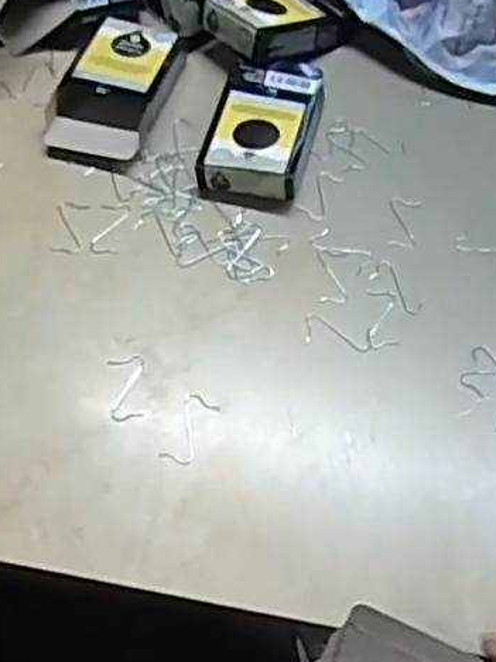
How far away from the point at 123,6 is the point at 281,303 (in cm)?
24.3

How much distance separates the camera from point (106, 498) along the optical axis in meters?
0.364

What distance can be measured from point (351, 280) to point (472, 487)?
12.7 cm

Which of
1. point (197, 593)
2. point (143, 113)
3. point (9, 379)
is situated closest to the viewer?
point (197, 593)

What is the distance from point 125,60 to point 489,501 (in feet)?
1.058

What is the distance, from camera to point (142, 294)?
424 mm

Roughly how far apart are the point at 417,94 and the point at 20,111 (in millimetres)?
244

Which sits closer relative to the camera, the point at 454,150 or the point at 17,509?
the point at 17,509

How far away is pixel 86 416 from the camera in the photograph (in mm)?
385

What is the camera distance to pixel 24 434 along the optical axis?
38.0 centimetres

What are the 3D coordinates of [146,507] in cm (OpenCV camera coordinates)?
(-4.5, 7.8, 36.1)

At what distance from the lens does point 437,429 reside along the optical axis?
0.384 meters

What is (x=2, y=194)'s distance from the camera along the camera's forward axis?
45.8 cm

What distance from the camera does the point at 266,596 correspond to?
0.340 meters

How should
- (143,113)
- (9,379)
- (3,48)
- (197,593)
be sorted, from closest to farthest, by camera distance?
(197,593) < (9,379) < (143,113) < (3,48)

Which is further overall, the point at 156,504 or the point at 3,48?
the point at 3,48

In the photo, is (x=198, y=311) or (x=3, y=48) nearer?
(x=198, y=311)

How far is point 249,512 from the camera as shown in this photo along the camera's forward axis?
359 millimetres

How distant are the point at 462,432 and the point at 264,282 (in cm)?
12.8

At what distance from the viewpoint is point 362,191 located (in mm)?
463

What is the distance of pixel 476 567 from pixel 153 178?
27.1 centimetres

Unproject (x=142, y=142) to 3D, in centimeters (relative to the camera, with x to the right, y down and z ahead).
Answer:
(-6.0, -10.7, 46.4)

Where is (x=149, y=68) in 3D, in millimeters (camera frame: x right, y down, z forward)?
(-57, -153, 480)
